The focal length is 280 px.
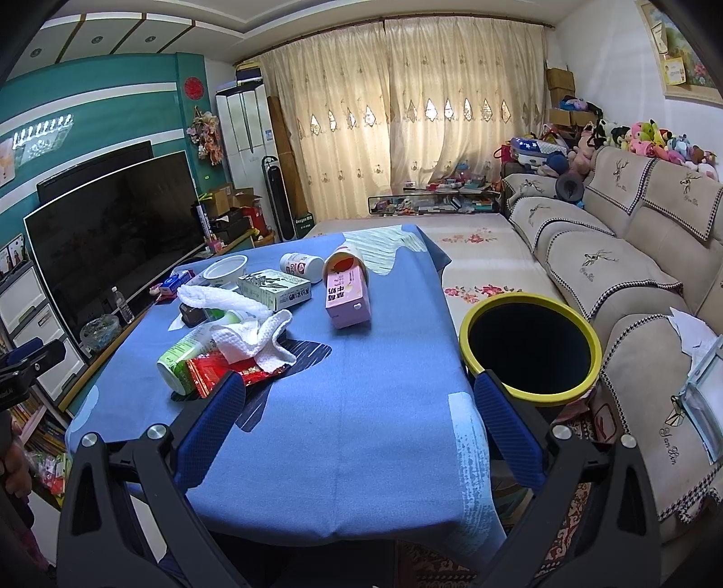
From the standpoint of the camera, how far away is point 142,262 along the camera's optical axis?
1.52 m

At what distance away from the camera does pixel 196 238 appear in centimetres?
202.6

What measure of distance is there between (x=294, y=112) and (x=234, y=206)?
1.32 metres

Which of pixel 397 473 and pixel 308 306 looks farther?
pixel 308 306

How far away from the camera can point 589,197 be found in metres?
1.44

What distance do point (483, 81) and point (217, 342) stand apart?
10.257 ft

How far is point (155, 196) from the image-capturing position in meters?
1.57

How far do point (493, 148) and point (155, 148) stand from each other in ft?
10.65

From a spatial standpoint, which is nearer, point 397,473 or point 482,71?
point 397,473

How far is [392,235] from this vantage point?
22.97 inches

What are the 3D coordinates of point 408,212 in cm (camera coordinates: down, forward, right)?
(-81.4, 262.0, 48.3)

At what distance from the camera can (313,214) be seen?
317.8 centimetres

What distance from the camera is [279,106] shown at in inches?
99.82

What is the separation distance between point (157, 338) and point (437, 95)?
3.01 meters

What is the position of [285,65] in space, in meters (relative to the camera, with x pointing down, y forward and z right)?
(-2.576, 2.227, -0.820)

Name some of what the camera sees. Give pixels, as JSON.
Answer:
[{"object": "red wrapper", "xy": [217, 369]}, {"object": "beige sofa", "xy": [633, 272]}]

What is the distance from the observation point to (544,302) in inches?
16.42

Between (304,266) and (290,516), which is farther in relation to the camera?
(304,266)
